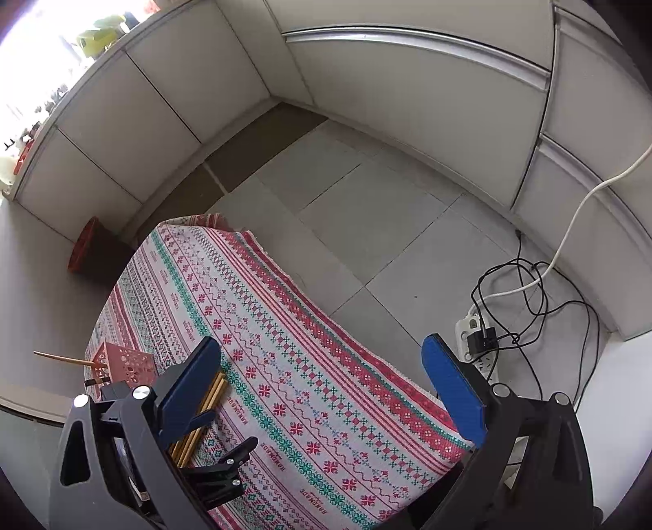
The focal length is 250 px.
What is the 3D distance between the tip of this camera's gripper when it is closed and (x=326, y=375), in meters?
0.14

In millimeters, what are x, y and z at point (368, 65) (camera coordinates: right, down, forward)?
(104, -459, 419)

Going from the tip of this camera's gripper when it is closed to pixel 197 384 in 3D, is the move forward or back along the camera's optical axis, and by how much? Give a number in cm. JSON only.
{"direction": "back", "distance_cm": 4.7}

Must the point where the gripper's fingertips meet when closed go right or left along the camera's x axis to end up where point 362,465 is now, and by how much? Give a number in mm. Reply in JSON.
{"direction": "right", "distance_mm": 39}

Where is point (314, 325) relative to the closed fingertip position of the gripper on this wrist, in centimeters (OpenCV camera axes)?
(-1.0, 2.8, 15.5)

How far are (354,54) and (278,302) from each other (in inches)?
22.03

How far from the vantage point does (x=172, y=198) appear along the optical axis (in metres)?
1.01

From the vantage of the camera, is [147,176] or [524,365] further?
[147,176]

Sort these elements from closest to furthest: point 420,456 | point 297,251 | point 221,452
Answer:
point 420,456
point 221,452
point 297,251

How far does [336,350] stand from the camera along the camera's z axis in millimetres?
260

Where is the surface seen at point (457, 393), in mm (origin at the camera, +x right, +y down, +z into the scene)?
(48, 44, 72)

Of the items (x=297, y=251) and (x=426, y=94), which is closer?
(x=426, y=94)

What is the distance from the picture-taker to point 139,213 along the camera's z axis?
96.3cm

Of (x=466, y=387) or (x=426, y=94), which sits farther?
(x=426, y=94)

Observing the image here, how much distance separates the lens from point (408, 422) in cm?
20.1

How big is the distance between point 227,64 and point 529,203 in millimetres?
1161

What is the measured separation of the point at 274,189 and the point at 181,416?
78.6 centimetres

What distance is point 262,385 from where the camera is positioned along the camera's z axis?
0.26 meters

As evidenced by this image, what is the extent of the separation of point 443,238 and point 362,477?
0.51 metres

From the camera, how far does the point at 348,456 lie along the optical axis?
0.654 ft

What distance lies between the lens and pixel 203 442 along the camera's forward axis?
24.9 cm

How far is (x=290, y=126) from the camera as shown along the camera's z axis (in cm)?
92.3

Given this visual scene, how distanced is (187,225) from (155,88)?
73.2 cm

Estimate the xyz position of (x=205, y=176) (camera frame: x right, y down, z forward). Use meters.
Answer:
(-0.520, -0.414, 0.982)

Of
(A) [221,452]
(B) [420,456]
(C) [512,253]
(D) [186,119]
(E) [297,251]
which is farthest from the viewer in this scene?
(D) [186,119]

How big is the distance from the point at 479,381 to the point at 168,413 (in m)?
0.10

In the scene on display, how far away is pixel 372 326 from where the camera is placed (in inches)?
20.04
